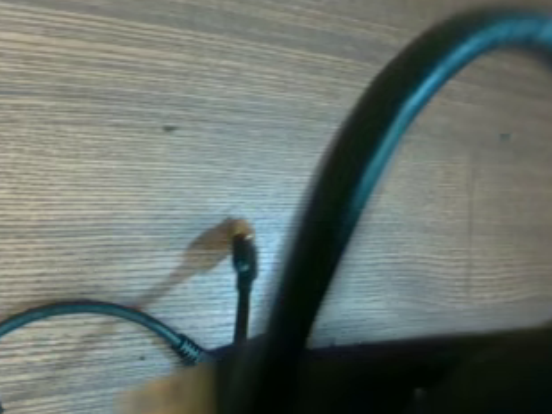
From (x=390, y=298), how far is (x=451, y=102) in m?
0.134

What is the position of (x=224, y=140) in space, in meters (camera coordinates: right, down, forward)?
(-0.027, -0.034, 0.292)

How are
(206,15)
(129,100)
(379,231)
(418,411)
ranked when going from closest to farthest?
(418,411) < (129,100) < (206,15) < (379,231)

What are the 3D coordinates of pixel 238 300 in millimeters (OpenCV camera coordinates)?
(-20, 47, 297)

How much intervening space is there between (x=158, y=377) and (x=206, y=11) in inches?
7.10

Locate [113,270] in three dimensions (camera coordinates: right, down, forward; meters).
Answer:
(-0.074, 0.029, 0.257)

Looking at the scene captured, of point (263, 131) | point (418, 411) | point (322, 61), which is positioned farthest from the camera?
point (322, 61)

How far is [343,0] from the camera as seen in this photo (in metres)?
0.341

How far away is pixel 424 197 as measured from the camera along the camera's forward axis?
0.378 m

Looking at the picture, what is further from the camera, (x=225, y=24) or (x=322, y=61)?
(x=322, y=61)

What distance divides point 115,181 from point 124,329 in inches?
2.67

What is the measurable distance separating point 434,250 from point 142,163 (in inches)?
8.02

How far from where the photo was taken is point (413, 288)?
1.220 ft

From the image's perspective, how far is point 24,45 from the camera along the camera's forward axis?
23.2 centimetres

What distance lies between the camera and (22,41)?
231 millimetres

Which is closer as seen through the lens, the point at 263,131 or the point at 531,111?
the point at 263,131

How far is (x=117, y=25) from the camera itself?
0.845ft

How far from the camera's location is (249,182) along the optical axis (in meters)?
0.301

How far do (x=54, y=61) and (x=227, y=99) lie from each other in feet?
0.297

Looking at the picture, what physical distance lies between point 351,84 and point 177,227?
13.8 cm

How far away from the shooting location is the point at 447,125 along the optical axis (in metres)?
0.393

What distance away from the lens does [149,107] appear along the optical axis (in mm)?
267
